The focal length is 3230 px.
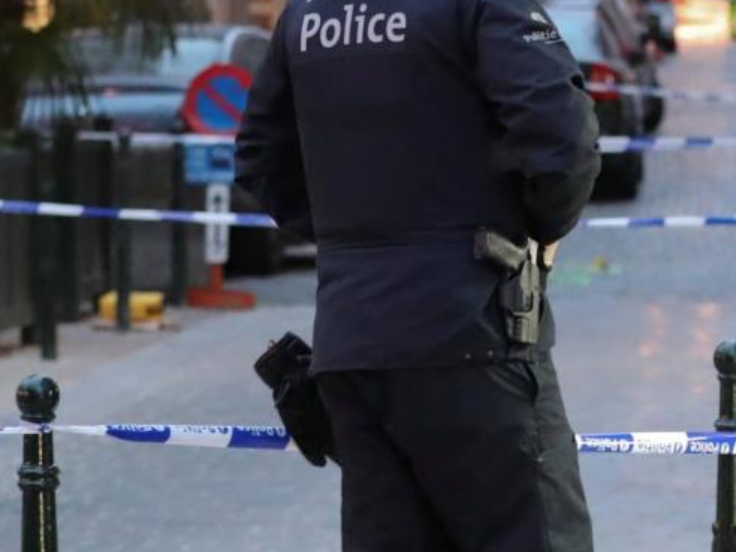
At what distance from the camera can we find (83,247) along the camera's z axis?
1727 cm

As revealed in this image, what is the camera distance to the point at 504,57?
5489mm

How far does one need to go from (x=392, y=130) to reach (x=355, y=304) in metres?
0.31

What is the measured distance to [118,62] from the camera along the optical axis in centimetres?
1963

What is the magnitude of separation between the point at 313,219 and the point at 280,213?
17 centimetres

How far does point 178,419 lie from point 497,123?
788 centimetres

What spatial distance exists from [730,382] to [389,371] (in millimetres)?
1114

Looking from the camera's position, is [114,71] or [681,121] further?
[681,121]

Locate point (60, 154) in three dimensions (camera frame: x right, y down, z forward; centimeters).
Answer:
(-160, -63, 1702)

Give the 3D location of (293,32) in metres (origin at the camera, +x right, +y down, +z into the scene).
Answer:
(-0.13, -0.44, 5.81)

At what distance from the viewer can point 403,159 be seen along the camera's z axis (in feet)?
18.4

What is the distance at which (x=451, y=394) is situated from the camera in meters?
5.55

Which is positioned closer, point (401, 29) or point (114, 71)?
point (401, 29)

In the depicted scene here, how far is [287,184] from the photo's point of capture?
6.02 metres

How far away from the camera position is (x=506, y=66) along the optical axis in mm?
5485

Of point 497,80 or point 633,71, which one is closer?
point 497,80

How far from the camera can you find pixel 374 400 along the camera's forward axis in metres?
5.63

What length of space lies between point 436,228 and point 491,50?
1.07ft

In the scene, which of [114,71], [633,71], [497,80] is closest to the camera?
[497,80]

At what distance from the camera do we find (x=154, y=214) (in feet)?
47.4

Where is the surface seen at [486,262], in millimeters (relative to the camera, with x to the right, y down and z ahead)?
(204, -23, 5550)

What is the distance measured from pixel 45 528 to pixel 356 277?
2.27 feet

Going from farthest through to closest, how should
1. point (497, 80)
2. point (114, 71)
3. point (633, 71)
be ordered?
point (633, 71) > point (114, 71) > point (497, 80)
